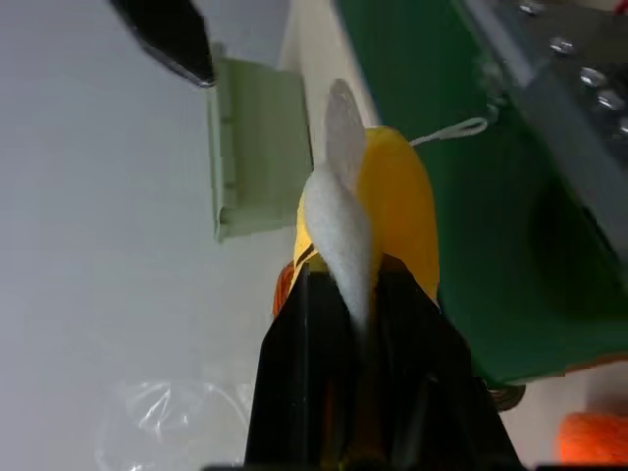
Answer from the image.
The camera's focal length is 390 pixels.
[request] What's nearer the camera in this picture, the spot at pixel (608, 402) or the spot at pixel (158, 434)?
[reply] Of the spot at pixel (608, 402) and the spot at pixel (158, 434), the one in front from the camera's view is the spot at pixel (608, 402).
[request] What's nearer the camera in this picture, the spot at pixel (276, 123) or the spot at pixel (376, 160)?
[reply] Of the spot at pixel (276, 123) and the spot at pixel (376, 160), the one in front from the camera's view is the spot at pixel (376, 160).
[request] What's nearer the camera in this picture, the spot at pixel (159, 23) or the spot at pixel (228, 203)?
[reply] Of the spot at pixel (159, 23) and the spot at pixel (228, 203), the one in front from the camera's view is the spot at pixel (159, 23).
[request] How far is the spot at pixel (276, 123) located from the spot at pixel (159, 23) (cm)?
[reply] The spot at pixel (159, 23) lies at a distance from the spot at pixel (276, 123) of about 43.5 centimeters.
